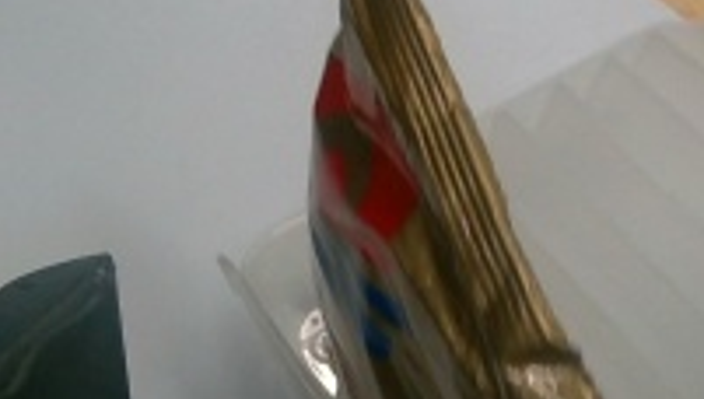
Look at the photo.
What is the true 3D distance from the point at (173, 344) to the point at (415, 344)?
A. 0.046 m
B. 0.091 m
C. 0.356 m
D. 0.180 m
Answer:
D.
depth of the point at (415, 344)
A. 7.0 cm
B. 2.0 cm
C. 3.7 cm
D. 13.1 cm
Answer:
D.
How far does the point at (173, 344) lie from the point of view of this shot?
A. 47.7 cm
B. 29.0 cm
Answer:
B.
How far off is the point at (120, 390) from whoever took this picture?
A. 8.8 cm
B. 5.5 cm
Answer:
A.
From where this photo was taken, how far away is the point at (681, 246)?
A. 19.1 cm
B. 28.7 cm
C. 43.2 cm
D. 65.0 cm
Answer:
B.
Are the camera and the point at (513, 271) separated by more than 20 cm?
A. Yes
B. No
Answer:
B.
